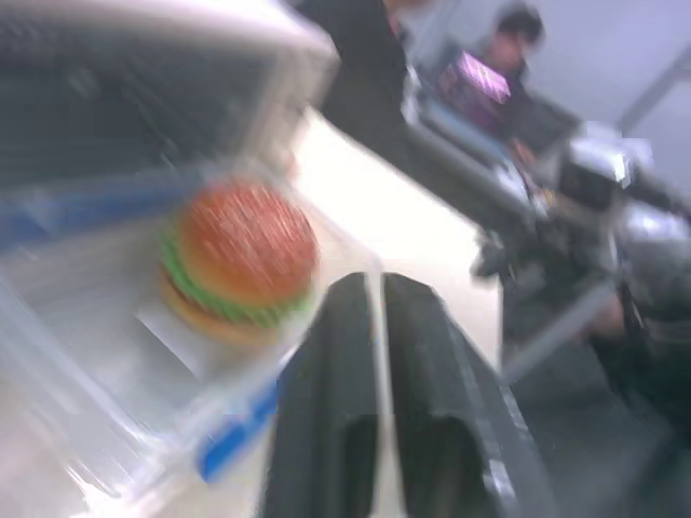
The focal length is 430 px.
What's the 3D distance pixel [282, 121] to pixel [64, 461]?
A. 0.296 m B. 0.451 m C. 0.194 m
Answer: A.
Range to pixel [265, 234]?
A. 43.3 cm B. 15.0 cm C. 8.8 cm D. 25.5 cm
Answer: D.
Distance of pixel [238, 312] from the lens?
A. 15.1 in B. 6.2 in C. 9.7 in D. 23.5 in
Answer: C.
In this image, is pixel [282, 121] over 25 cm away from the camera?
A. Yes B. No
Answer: A.
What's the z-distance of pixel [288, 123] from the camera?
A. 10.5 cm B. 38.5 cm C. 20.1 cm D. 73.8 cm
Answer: B.
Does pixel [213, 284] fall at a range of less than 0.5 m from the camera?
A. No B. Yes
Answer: B.
